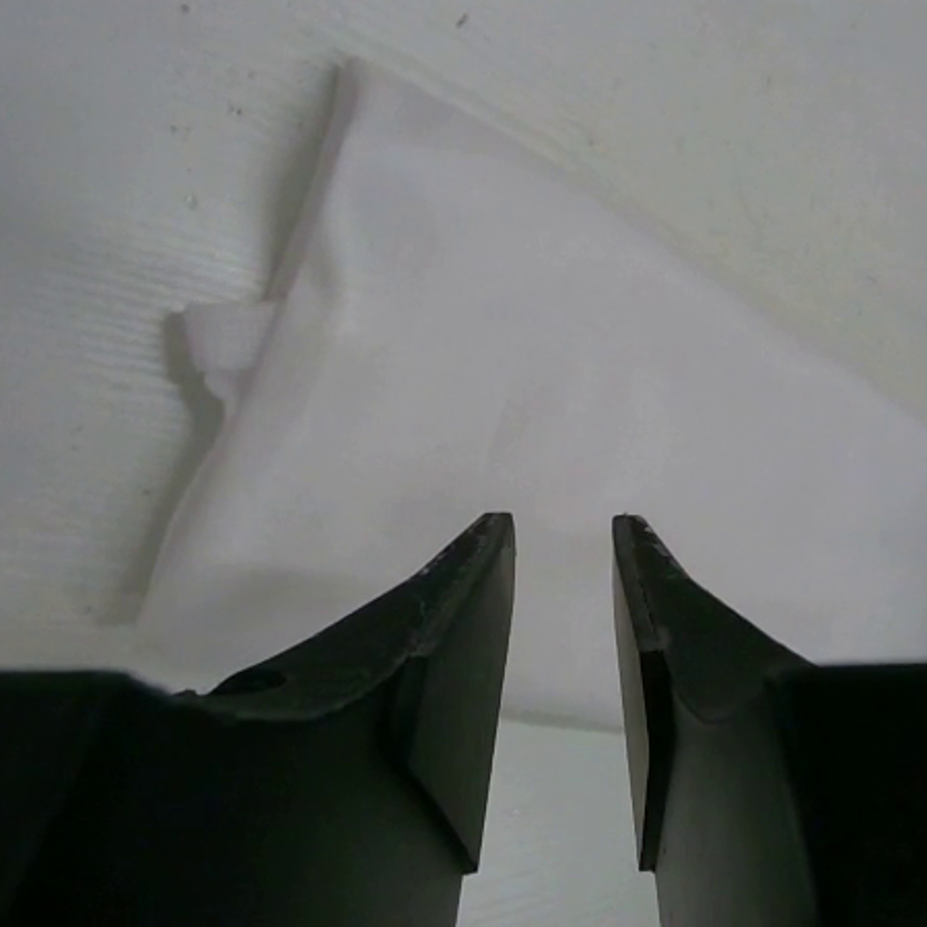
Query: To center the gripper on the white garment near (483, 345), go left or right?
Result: left
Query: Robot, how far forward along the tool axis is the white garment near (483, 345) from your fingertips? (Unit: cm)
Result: approximately 9.1 centimeters
